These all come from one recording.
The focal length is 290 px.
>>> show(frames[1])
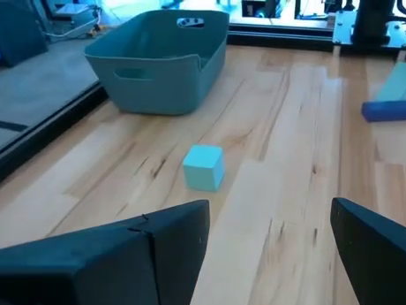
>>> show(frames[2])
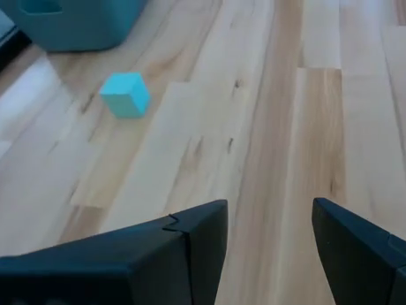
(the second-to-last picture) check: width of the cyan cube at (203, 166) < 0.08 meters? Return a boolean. True
